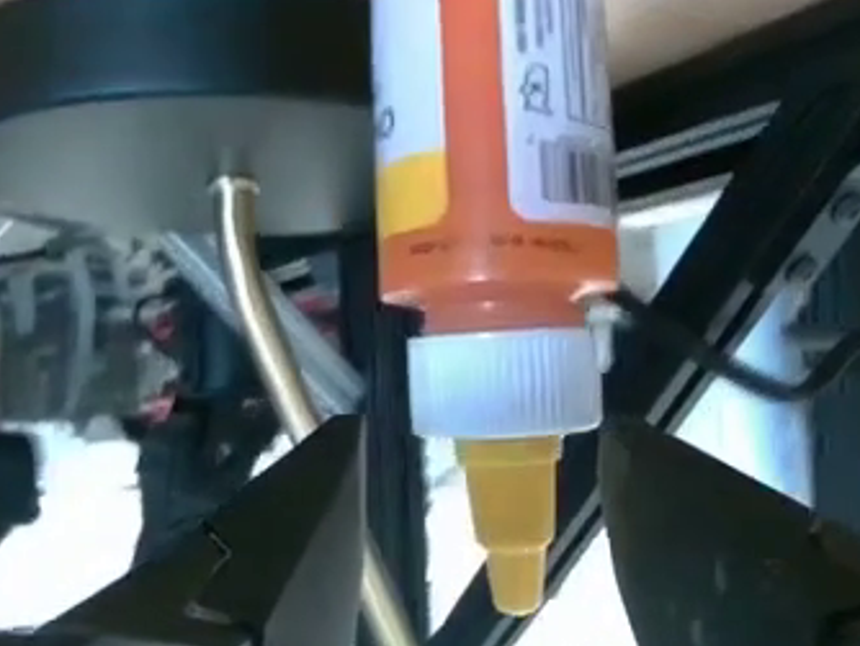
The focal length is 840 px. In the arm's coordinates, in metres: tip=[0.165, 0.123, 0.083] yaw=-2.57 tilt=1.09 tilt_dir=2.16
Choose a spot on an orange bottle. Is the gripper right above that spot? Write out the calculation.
Orange bottle: at (490, 37)
Where the gripper would land: (492, 222)
Error right in the picture ≈ 0.001 m
Error up in the picture ≈ -0.001 m
Picture right, in the arm's axes = (cos(yaw), sin(yaw)) = (cos(-2.57), sin(-2.57)) = (-0.841, -0.541)
Picture up, in the arm's axes = (-sin(yaw), cos(yaw)) = (0.541, -0.841)
Move = error right × picture right + error up × picture up = 0.001 × (-0.841, -0.541) + (-0.001) × (0.541, -0.841) = (-0.001, 0.000) m
New position = tip + move = (0.165, 0.123) + (-0.001, 0.000) = (0.164, 0.123) m
Distance to move = √((-0.001)² + 0.000²) = 0.001 m
Lined up (within 0.02 m)? 0.001 < 0.02, so yes
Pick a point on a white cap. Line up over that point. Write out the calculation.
White cap: at (503, 384)
Where the gripper would land: (492, 222)
Error right in the picture ≈ 0.001 m
Error up in the picture ≈ -0.004 m
Picture right, in the arm's axes = (cos(yaw), sin(yaw)) = (cos(-2.57), sin(-2.57)) = (-0.841, -0.541)
Picture up, in the arm's axes = (-sin(yaw), cos(yaw)) = (0.541, -0.841)
Move = error right × picture right + error up × picture up = 0.001 × (-0.841, -0.541) + (-0.004) × (0.541, -0.841) = (-0.003, 0.003) m
New position = tip + move = (0.165, 0.123) + (-0.003, 0.003) = (0.162, 0.126) m
Distance to move = √((-0.003)² + 0.003²) = 0.004 m
Lined up to begin with (within 0.02 m)? 0.004 < 0.02, so yes
